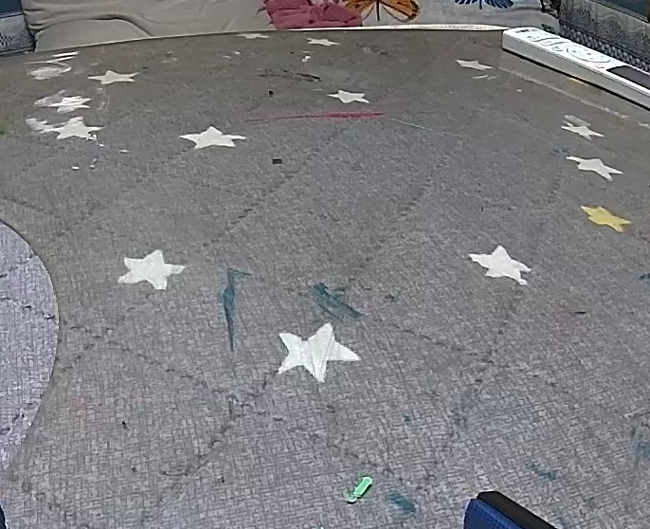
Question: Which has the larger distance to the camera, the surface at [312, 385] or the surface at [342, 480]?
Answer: the surface at [312, 385]

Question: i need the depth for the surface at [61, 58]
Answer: about 46.3 centimetres

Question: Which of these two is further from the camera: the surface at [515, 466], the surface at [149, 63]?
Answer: the surface at [149, 63]

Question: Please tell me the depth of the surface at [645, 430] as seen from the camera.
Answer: about 18.7 centimetres

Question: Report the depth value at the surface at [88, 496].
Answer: about 15.5 centimetres

